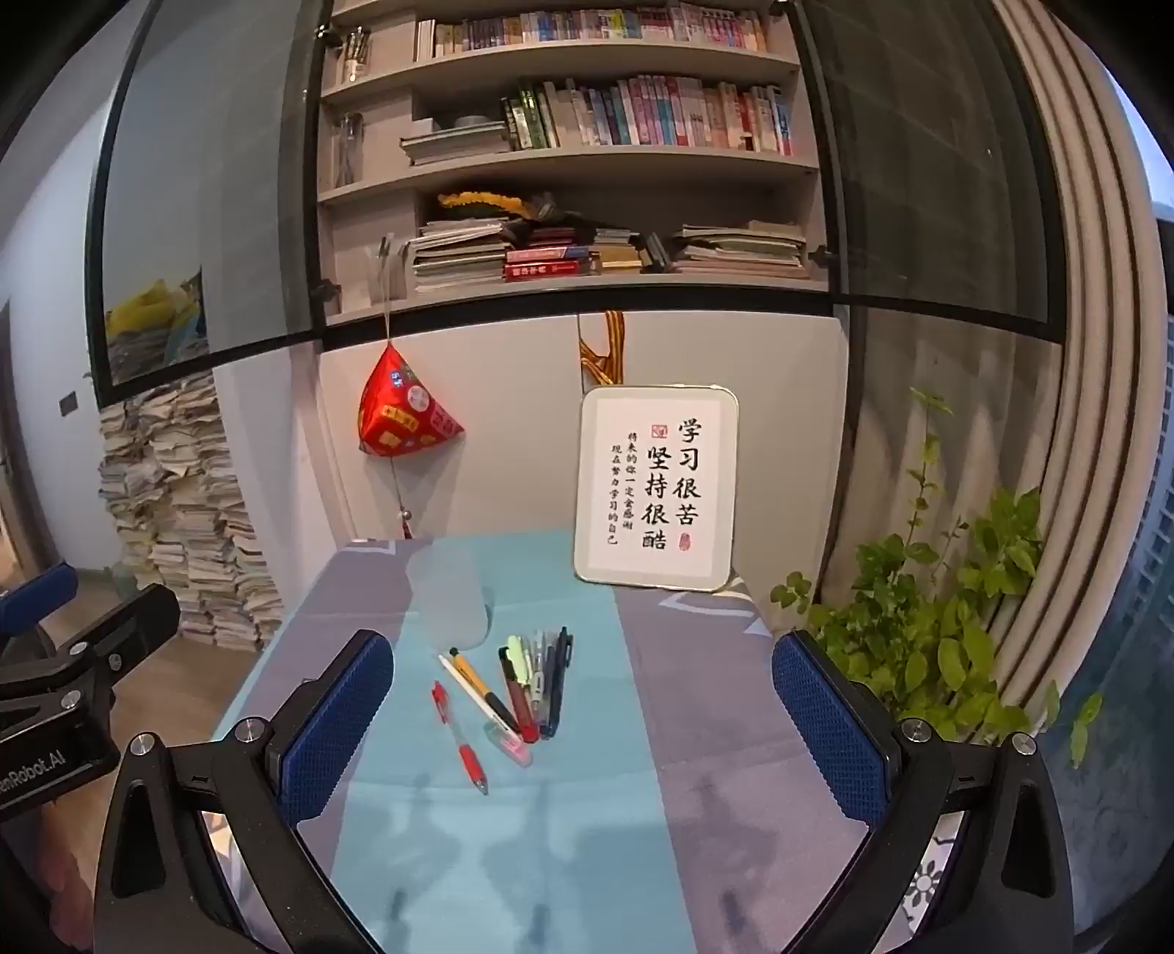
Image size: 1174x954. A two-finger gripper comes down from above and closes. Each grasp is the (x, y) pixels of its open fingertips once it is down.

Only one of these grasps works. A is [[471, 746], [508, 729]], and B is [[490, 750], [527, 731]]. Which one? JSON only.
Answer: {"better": "B", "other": "slips"}

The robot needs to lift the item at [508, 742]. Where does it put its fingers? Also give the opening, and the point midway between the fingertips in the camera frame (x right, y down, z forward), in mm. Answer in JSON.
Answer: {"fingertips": [[492, 757], [534, 738]], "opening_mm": 39, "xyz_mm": [-58, 204, 332]}

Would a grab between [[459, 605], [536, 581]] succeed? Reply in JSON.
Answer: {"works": false, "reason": "slips"}

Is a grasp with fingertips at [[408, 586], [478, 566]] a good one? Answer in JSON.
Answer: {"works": true}

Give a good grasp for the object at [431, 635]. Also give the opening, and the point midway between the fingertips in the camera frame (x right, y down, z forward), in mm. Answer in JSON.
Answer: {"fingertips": [[405, 595], [486, 576]], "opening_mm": 90, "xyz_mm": [-144, 89, 454]}

